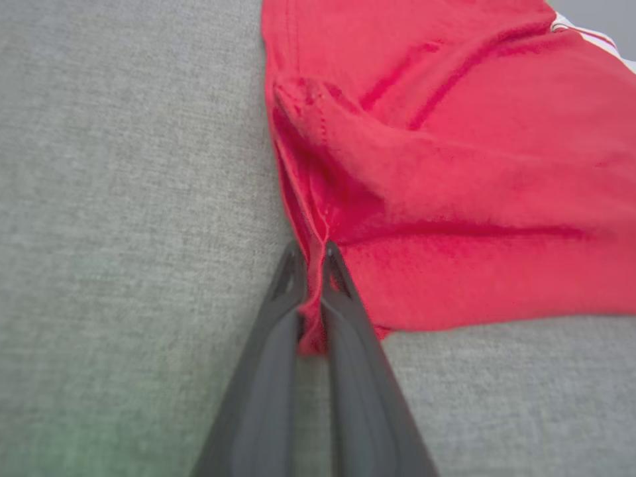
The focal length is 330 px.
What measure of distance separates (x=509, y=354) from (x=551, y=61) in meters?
0.208

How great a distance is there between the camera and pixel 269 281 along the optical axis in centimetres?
9.5

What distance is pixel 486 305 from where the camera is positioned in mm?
109

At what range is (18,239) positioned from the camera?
8.4cm

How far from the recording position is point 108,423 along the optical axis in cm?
7.4

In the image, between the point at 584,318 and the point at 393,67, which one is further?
the point at 393,67

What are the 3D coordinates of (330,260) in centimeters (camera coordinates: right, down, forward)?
(0.4, 0.6, 9.5)

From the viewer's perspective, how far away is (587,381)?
0.357ft

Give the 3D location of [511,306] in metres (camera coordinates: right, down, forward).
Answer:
(0.067, 0.023, 0.111)

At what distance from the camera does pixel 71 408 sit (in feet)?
0.240

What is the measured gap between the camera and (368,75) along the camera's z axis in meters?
0.151

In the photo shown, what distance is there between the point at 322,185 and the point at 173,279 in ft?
0.175

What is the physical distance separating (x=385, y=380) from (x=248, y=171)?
78 mm

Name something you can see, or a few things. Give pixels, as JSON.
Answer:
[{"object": "red garment", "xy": [460, 199]}]

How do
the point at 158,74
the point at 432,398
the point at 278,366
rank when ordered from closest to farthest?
the point at 278,366, the point at 432,398, the point at 158,74

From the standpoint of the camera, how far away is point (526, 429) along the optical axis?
97 millimetres

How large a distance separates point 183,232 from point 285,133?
0.046 meters

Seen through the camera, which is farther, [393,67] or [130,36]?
[393,67]
